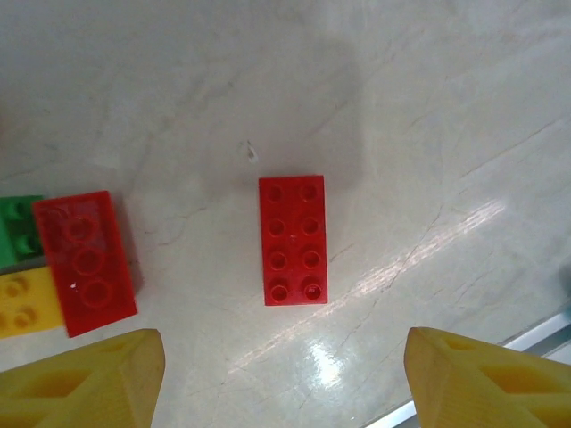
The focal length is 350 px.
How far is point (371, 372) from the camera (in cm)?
19.7
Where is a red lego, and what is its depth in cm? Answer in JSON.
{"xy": [292, 201], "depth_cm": 16.8}
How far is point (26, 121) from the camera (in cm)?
18.3
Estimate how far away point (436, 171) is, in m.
0.19
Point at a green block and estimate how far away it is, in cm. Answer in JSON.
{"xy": [20, 245], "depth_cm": 16.1}
